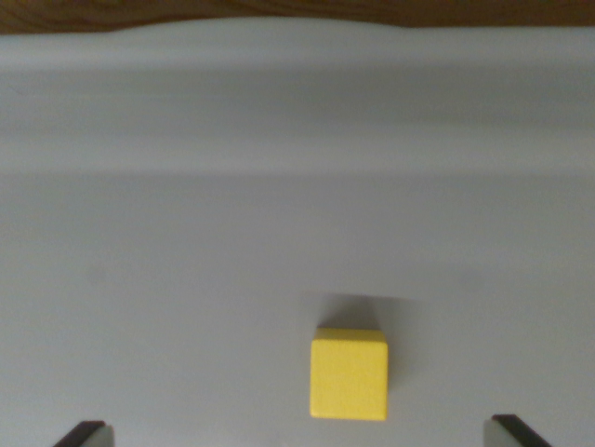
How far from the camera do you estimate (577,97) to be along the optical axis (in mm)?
352

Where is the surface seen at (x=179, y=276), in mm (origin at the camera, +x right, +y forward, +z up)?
(-80, 374, -31)

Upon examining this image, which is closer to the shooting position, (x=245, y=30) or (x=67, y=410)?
(x=245, y=30)

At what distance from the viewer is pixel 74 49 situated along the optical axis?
373mm

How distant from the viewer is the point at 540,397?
359 mm

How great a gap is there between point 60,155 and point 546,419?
13.97 inches

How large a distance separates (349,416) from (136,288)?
16.0cm

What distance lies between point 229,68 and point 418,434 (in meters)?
0.26

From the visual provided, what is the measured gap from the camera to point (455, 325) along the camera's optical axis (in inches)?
14.24

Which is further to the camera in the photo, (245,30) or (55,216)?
(55,216)

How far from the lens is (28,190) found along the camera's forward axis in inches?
15.02

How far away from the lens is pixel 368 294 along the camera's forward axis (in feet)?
1.20

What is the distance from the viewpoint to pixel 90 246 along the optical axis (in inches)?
14.90

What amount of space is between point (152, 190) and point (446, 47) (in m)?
0.21

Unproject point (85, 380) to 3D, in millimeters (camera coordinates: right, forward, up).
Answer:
(-143, 379, -100)

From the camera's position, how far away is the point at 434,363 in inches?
14.28

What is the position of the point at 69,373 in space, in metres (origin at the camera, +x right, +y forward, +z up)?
(-0.154, 0.380, -0.096)

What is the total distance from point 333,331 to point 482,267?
0.10 metres

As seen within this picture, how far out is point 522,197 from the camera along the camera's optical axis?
1.175 ft

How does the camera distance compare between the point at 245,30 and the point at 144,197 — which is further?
the point at 144,197

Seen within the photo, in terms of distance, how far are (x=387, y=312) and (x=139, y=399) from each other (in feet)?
0.56
